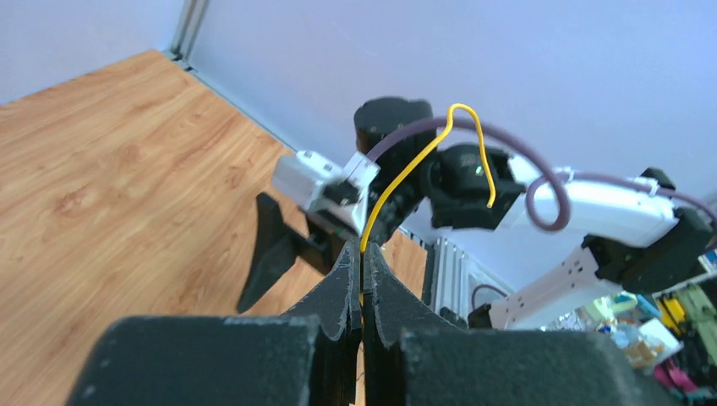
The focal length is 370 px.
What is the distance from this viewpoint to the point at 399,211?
0.347 m

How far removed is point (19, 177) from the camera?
43.5 cm

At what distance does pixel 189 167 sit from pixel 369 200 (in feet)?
1.310

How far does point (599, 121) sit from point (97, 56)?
34.56 inches

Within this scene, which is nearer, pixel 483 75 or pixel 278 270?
pixel 278 270

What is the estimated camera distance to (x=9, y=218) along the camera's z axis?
405mm

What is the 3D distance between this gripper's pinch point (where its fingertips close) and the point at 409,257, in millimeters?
668

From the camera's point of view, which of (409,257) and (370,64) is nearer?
(370,64)

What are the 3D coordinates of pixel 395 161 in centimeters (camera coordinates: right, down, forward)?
(2.6, -3.8, 31.1)

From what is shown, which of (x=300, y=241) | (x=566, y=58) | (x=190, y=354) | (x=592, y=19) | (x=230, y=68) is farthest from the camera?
(x=230, y=68)

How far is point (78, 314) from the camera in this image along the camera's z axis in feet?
1.288

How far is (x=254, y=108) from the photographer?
32.58 inches

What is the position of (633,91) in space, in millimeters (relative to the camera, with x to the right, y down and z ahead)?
(475, -203, 639)

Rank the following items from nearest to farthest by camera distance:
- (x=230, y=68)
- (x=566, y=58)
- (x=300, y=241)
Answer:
(x=300, y=241), (x=566, y=58), (x=230, y=68)

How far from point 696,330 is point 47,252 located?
4.485 m

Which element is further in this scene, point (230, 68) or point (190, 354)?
point (230, 68)

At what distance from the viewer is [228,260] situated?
0.538 meters

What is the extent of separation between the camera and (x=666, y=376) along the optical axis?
327.2 centimetres

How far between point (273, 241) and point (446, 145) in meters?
0.539

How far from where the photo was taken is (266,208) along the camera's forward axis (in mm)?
312

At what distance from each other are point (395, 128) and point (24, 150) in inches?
18.90

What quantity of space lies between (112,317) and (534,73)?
2.434 ft

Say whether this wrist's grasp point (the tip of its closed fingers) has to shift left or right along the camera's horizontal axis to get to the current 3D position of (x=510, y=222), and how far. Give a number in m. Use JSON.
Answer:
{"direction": "right", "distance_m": 0.145}

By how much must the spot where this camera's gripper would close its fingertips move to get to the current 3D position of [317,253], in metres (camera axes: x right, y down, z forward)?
(-0.043, 0.026, 0.193)

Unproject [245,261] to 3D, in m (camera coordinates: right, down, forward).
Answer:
(-0.181, 0.084, 0.553)

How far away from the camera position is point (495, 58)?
0.659 m

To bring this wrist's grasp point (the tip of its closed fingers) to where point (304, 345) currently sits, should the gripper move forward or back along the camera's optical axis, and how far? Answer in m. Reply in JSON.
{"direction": "back", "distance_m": 0.116}
